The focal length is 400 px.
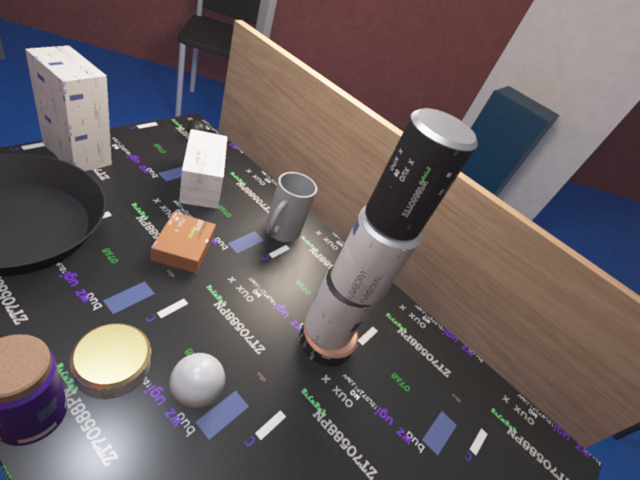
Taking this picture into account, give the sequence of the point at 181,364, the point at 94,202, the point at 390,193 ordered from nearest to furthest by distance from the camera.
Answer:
the point at 390,193
the point at 181,364
the point at 94,202

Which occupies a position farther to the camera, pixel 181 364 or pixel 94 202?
pixel 94 202

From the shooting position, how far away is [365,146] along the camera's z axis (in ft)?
2.560

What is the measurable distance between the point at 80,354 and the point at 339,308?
306mm

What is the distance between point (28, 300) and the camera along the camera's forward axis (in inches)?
20.54

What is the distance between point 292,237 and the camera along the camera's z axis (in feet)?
2.420

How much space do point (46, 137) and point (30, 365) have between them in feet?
1.666

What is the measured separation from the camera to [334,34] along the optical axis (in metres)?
2.580

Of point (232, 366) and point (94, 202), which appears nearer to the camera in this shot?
point (232, 366)

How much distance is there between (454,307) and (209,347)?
1.559ft

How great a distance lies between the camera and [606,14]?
71.78 inches

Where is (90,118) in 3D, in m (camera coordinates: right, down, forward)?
(-0.376, -0.200, 0.655)

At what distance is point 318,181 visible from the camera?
896 millimetres

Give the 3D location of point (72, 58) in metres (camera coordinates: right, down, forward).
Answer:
(-0.393, -0.288, 0.636)

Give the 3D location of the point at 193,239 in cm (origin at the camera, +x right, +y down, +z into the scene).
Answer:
(-20.3, -0.1, 63.9)

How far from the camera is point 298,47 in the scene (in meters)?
2.631

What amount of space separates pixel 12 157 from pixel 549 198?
95.17 inches

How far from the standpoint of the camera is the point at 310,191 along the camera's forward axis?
720 millimetres

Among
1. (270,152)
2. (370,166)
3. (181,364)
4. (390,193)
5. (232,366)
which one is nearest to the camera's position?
(390,193)

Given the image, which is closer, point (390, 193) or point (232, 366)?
point (390, 193)

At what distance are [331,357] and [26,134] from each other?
198.4 cm

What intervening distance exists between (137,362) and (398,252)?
33.0 centimetres

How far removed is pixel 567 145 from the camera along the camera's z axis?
2.111 meters
